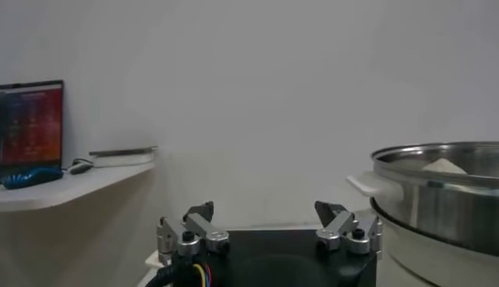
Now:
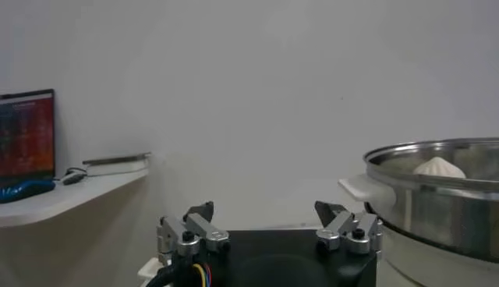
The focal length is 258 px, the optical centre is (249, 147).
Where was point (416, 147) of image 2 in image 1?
[423, 149]
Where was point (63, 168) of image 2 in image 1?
[70, 159]
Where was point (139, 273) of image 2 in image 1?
[146, 261]
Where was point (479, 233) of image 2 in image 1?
[485, 228]
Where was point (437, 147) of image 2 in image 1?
[443, 149]
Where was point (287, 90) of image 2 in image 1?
[294, 89]
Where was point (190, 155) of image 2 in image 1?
[196, 150]
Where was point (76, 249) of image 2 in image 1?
[79, 240]
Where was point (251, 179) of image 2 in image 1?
[255, 176]
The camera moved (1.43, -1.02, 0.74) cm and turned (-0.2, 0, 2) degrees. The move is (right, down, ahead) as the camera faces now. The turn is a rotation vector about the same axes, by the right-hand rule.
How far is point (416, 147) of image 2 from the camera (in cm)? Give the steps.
Match in image 1: (423, 149)
Lens distortion: small
Without the rotation = (423, 149) rotated by (0.2, 0, -2) degrees = (423, 142)
Disparity in x = 423 - 416 = 7 px, too small to triangulate
Depth by eye ≈ 43.3 cm
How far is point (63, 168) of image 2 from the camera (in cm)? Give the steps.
Match in image 1: (70, 159)
Lens distortion: small
Without the rotation = (70, 159) rotated by (0.2, 0, -2) degrees = (71, 164)
Disparity in x = 71 - 63 = 8 px, too small to triangulate
Depth by eye ≈ 70.8 cm
